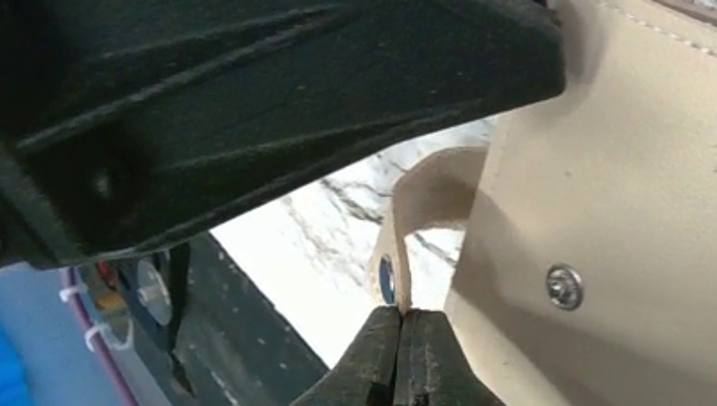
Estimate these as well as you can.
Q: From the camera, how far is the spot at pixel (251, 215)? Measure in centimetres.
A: 27.4 centimetres
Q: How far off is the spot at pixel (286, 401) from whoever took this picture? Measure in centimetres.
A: 29.3 centimetres
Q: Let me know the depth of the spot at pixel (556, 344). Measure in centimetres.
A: 14.0 centimetres
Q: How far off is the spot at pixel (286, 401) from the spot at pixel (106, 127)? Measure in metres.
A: 0.195 metres
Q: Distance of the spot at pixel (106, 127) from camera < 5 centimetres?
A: Nope
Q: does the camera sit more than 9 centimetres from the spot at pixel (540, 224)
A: Yep
